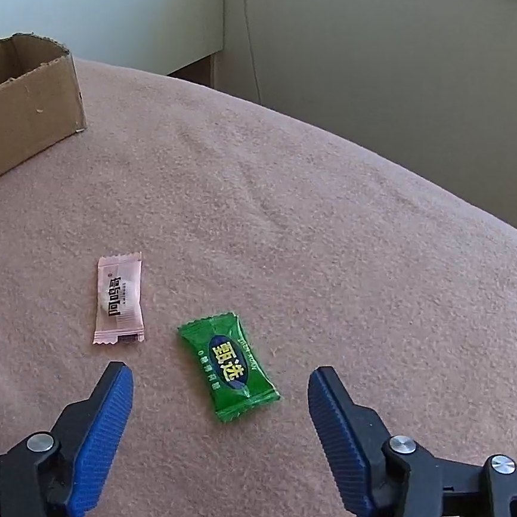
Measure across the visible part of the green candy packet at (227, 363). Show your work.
True size ≈ 2.1 cm
Edges: (204, 374), (252, 352)
Apparent size = √((252 - 204)² + (374 - 352)²) = 53 px
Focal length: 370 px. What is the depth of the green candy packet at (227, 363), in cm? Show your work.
Distance = focal length · true size / apparent size = 370 · 2.1 / 53 = 14.7 cm
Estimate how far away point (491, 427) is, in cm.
12.0
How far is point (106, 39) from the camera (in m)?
0.436
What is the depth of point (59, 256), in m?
0.179
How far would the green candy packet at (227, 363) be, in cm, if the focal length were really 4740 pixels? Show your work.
Distance = focal length · true size / apparent size = 4740 · 2.1 / 53 = 187.8 cm
